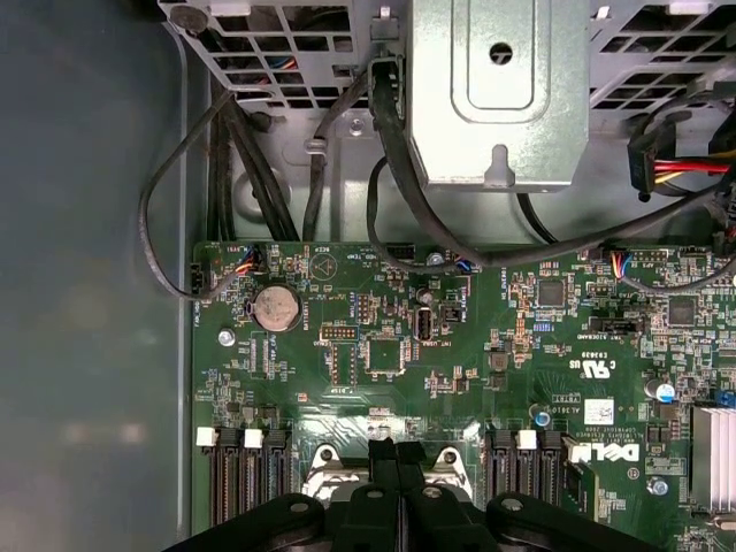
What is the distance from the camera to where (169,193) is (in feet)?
0.624

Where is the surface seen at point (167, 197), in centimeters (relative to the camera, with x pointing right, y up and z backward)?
(-8.3, 3.5, -18.8)

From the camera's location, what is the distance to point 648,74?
17.1 centimetres

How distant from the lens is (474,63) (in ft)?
0.401

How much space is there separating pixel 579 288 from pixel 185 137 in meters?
0.180

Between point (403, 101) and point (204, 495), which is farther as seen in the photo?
point (204, 495)

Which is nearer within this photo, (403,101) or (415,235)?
(403,101)

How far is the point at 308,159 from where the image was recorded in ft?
0.735

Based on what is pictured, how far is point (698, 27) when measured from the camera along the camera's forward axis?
0.141 meters

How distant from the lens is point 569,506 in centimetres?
18.9

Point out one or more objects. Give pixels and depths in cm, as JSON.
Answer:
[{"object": "drive cage", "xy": [493, 91], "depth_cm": 12.2}]

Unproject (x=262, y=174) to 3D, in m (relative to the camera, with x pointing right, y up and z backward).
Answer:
(-0.050, 0.051, -0.214)

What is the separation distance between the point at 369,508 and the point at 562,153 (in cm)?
10.2

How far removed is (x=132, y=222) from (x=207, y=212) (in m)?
0.059

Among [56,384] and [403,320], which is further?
[403,320]

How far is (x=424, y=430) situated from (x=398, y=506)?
10.4cm

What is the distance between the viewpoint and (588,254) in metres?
0.201

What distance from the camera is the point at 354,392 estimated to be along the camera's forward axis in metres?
0.206
